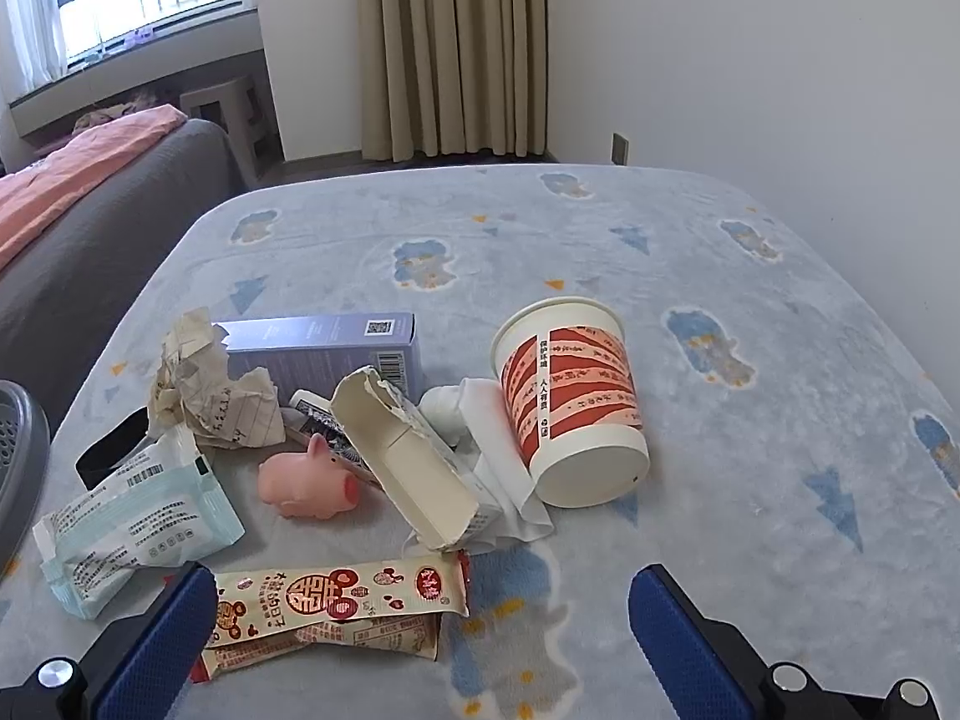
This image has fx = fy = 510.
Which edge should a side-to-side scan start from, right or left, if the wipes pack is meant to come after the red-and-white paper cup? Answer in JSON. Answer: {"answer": "right"}
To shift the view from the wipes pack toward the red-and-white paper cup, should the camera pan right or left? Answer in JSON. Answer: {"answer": "right"}
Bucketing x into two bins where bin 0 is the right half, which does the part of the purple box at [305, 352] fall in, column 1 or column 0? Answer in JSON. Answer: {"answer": "column 1"}
